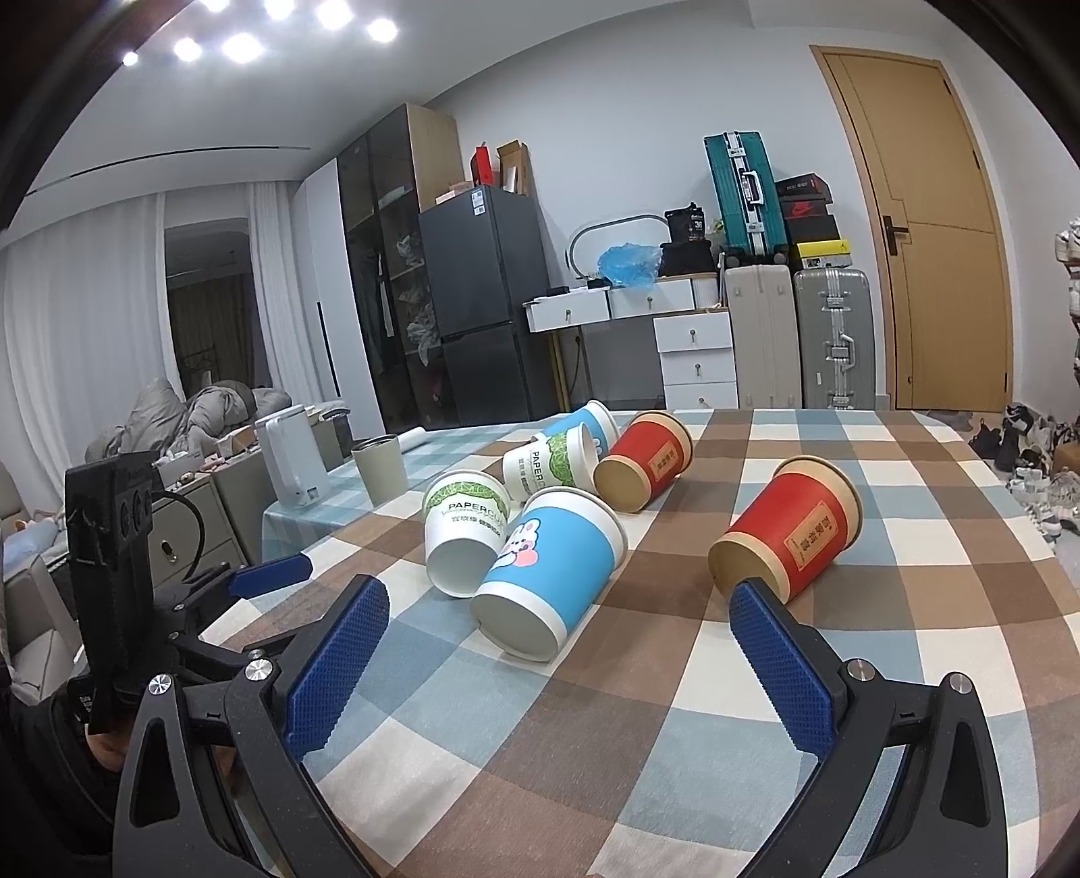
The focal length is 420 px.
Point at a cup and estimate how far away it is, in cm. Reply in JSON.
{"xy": [568, 544], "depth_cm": 21.9}
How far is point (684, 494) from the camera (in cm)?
36.9
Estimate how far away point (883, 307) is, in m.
1.557
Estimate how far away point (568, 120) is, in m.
1.854
